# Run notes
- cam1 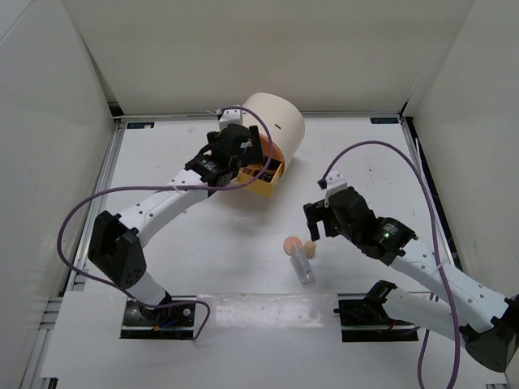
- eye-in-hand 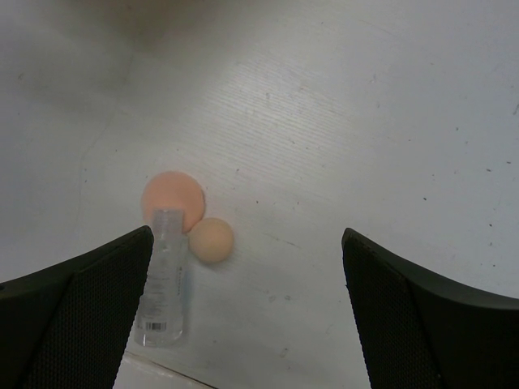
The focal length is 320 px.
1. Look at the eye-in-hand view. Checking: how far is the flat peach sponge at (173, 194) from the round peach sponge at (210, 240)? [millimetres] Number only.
64
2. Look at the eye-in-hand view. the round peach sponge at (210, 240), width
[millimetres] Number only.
38
